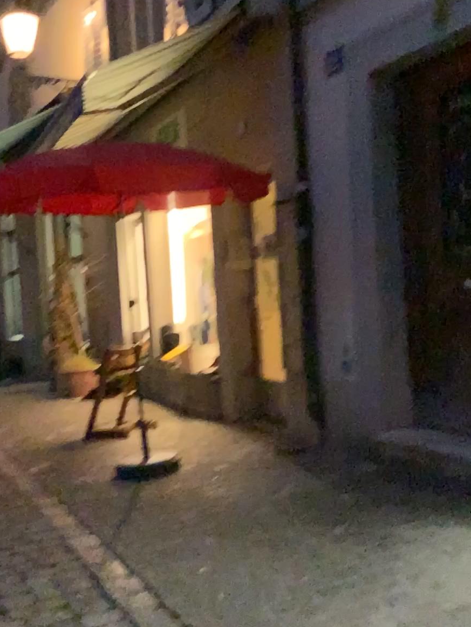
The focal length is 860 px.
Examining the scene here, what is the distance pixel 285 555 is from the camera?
370 cm

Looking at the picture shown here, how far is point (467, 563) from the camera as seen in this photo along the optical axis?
3.37 metres

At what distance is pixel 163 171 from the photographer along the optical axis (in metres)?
4.86

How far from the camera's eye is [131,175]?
4866 millimetres

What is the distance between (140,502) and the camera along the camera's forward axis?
187 inches

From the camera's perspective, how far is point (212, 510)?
4451 millimetres

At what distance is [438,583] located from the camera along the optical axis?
322cm
